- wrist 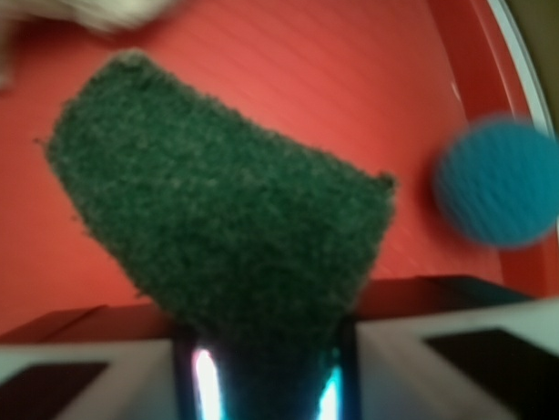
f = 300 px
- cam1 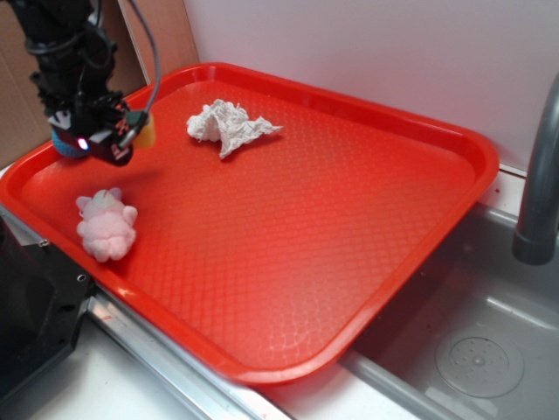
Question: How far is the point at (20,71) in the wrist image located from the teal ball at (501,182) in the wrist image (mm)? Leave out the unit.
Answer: 166

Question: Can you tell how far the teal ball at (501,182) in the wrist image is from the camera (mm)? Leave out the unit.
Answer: 94

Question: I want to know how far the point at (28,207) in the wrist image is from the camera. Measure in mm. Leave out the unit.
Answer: 92

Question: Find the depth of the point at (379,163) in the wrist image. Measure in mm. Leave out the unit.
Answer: 116

